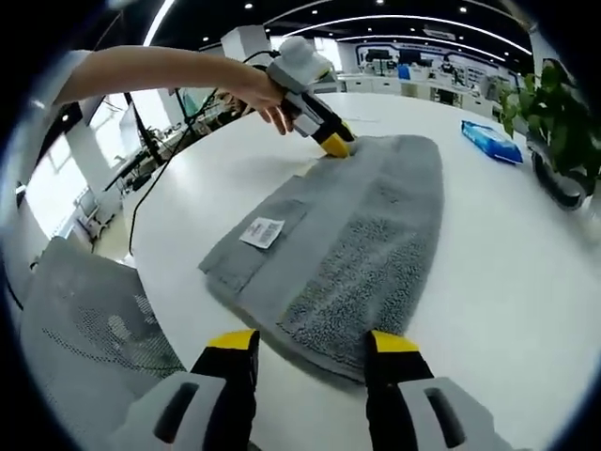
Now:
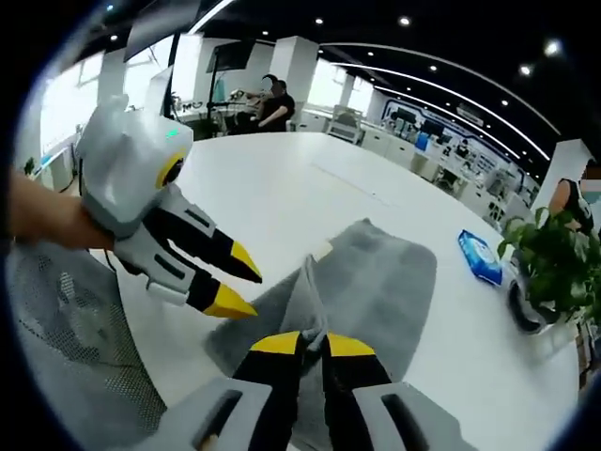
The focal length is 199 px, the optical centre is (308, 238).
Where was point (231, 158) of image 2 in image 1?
[217, 144]
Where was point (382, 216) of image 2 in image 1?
[371, 129]
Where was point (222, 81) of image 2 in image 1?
[187, 95]
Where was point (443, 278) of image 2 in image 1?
[454, 162]
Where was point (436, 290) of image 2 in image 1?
[449, 173]
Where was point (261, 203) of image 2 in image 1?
[249, 160]
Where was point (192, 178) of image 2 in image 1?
[187, 172]
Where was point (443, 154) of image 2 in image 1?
[430, 77]
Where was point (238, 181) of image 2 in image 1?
[227, 156]
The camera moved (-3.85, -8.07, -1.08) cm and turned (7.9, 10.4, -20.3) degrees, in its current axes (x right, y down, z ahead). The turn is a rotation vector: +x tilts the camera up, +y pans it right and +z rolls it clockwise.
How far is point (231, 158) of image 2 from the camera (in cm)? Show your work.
Same point in image 1: (217, 144)
Lens distortion: too large to triangulate
Depth by eye ≈ 53.0 cm
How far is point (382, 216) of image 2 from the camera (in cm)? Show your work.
Same point in image 1: (371, 129)
Lens distortion: too large to triangulate
Depth by eye ≈ 42.5 cm
